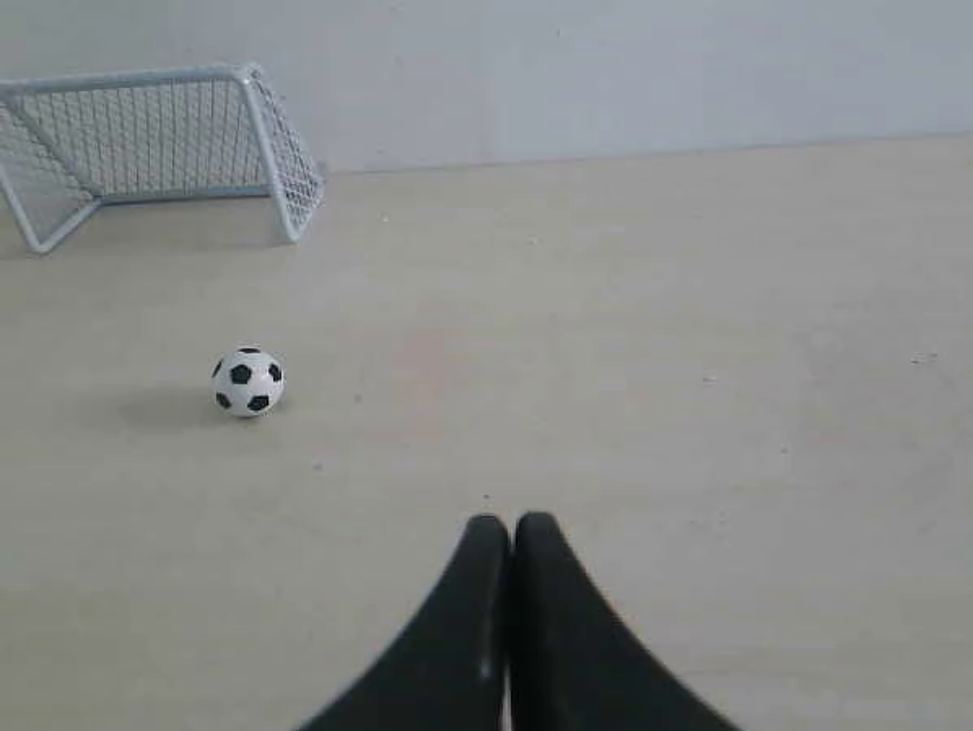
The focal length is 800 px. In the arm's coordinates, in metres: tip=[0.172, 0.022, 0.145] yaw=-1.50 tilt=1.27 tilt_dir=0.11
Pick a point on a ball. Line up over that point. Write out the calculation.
Ball: at (249, 383)
Where the gripper would land: below the image
Offset right in the image ≈ -0.149 m
Offset up in the image ≈ 0.235 m
Image right, in the arm's axes = (cos(yaw), sin(yaw)) = (cos(-1.50), sin(-1.50)) = (0.071, -0.997)
Image up, in the arm's axes = (-sin(yaw), cos(yaw)) = (0.997, 0.071)
Move = offset right · image right + offset up · image up = -0.149 · (0.071, -0.997) + 0.235 · (0.997, 0.071) = (0.224, 0.165) m
Target = tip + move = (0.172, 0.022) + (0.224, 0.165) = (0.396, 0.187) m
Distance to move = √(0.224² + 0.165²) = 0.278 m
Lined up to begin with (within 0.02 m)? 0.278 ≥ 0.02, so no
